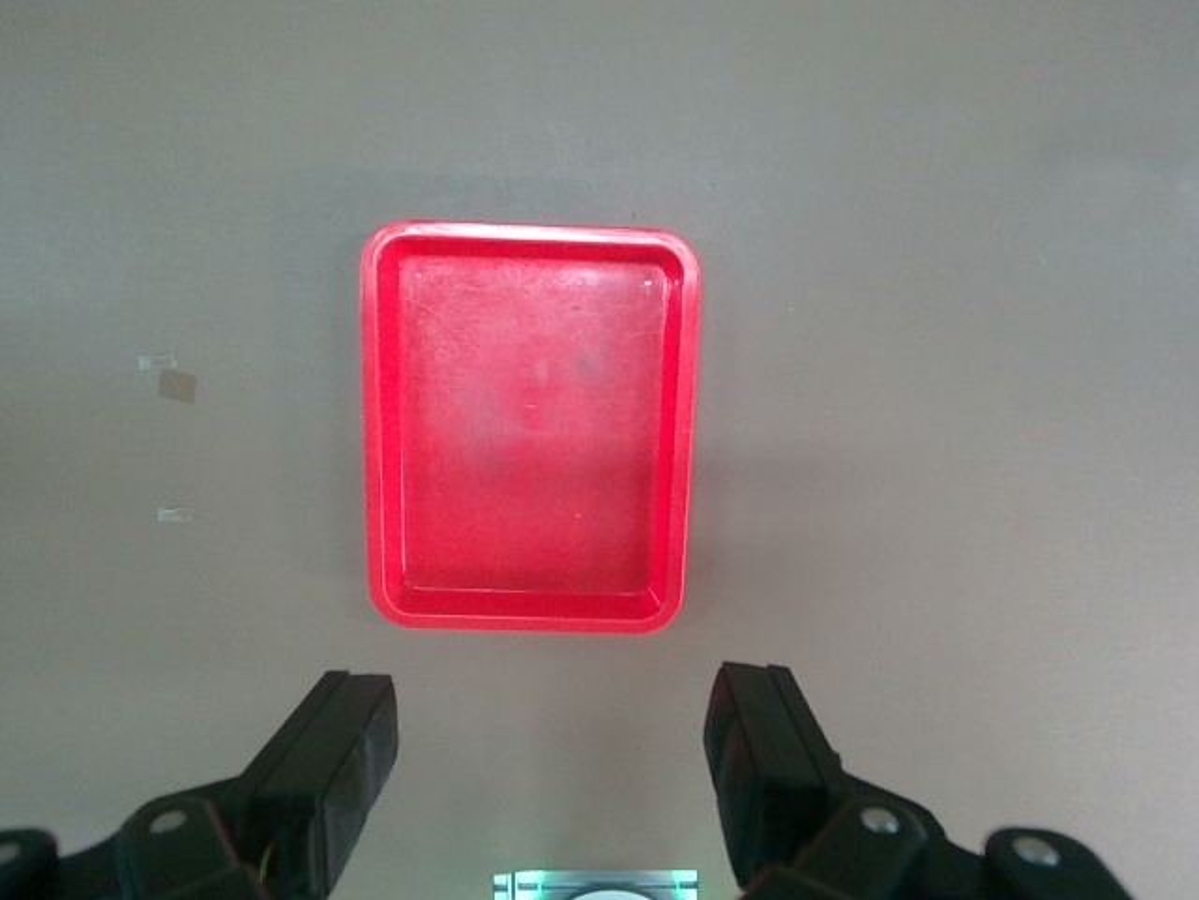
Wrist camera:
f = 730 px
- What's the minimum gripper opening that fits around the red tray in millimeters? Leave out the unit.
= 261
- distance from camera to the red tray in millimeters? Leave out the unit.
= 600
